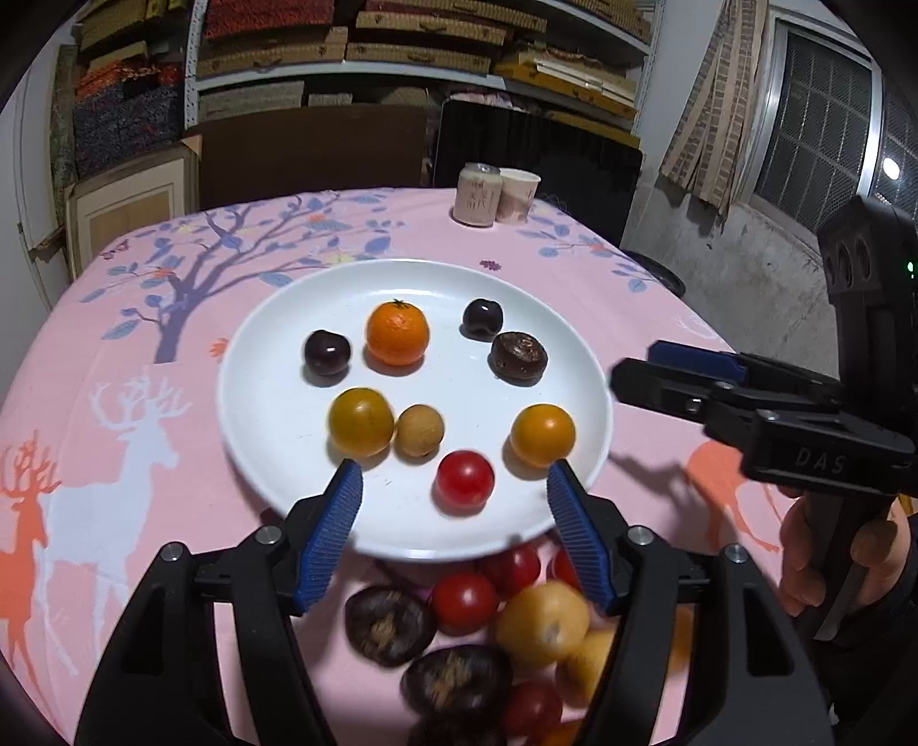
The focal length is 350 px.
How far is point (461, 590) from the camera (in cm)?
13.5
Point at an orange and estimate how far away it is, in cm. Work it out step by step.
Pixel: (396, 327)
Edges: (367, 322), (427, 344)
Apparent span = sqrt((427 - 367)^2 + (344 - 322)^2) = 64 px
Physical span ≈ 4.3 cm
Distance = focal length * physical span / apparent span = 350 * 4.3 / 64 = 23.5 cm
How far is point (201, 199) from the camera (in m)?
0.89
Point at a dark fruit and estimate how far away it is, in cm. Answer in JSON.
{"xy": [390, 628], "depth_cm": 12.1}
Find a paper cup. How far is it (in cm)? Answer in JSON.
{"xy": [517, 190], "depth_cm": 48.0}
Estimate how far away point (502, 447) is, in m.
0.22
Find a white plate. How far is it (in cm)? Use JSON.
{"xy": [272, 412], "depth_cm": 19.7}
